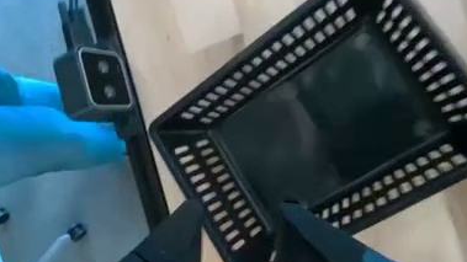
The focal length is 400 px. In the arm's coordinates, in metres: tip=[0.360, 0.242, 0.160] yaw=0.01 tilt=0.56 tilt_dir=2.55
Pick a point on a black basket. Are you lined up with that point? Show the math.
Black basket: pixel (343, 128)
Spot straight below the gripper: (337, 164)
Offset right in the image ≈ 0.003 m
Offset up in the image ≈ 0.023 m
Image right, in the arm's axes = (cos(yaw), sin(yaw)) = (cos(0.01), sin(0.01)) = (1.000, 0.010)
Image up, in the arm's axes = (-sin(yaw), cos(yaw)) = (-0.010, 1.000)
Move = offset right * image right + offset up * image up = 0.003 * (1.000, 0.010) + 0.023 * (-0.010, 1.000) = (0.003, 0.023) m
New position = tip + move = (0.360, 0.242) + (0.003, 0.023) = (0.363, 0.265) m
Length of the move = sqrt(0.003^2 + 0.023^2) = 0.023 m
Lined up (within 0.02 m)? 0.023 >= 0.02, so no
